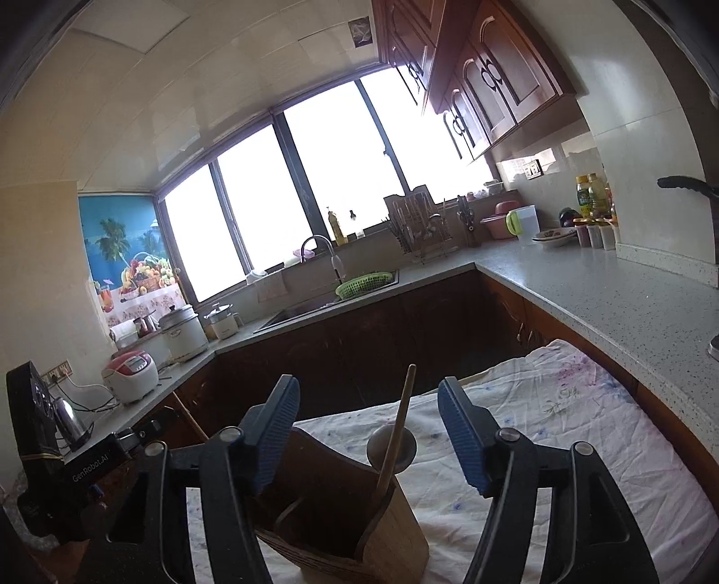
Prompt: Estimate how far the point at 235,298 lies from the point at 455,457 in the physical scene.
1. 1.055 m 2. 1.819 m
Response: 2.

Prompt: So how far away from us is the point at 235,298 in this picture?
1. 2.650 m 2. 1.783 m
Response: 2.

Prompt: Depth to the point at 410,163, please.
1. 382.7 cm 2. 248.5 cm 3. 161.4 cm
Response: 3.

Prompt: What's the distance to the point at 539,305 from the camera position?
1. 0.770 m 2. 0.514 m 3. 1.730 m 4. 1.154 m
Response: 2.

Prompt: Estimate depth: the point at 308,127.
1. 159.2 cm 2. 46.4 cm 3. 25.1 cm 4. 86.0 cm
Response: 1.

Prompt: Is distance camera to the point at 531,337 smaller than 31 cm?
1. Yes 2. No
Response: 2.

